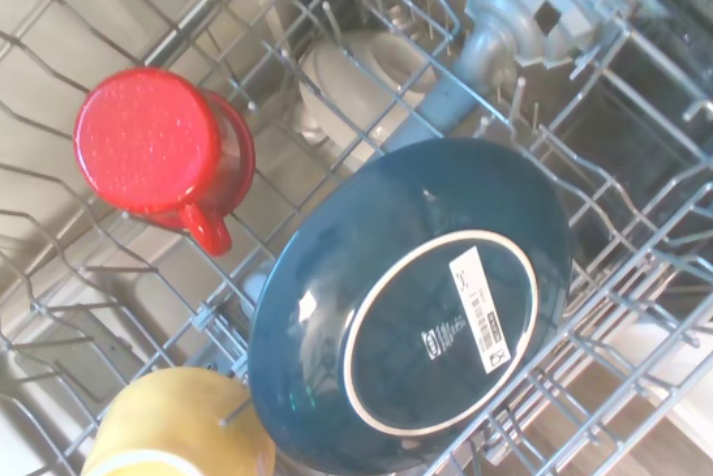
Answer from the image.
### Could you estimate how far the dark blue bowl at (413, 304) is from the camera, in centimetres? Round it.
Close to 40 centimetres.

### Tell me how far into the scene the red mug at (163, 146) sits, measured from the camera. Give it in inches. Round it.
That's 17 inches.

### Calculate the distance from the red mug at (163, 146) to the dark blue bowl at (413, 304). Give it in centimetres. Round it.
16 centimetres

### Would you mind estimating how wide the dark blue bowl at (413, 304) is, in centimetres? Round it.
roughly 20 centimetres

